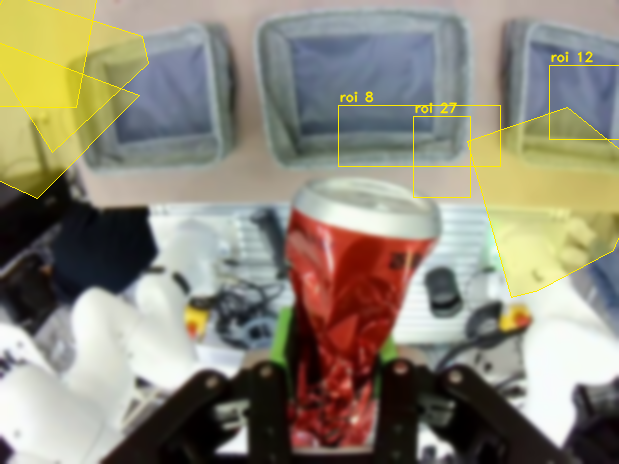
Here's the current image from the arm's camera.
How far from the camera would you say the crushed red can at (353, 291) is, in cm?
About 10.1 cm.

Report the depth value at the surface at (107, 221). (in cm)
About 137.6 cm.

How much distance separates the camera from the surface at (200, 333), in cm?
About 96.5 cm.

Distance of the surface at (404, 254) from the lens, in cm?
About 9.8 cm.

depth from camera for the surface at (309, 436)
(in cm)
About 12.5 cm.

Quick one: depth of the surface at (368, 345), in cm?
About 10.9 cm.

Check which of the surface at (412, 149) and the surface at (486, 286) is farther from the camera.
The surface at (486, 286).

